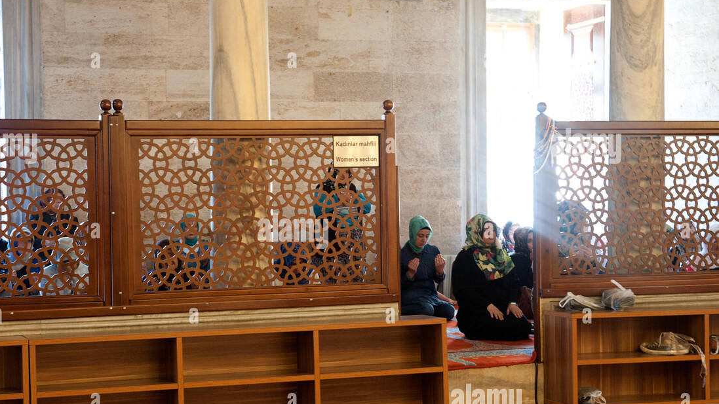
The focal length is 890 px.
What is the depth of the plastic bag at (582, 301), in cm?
521.5
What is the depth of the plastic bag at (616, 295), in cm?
519.5
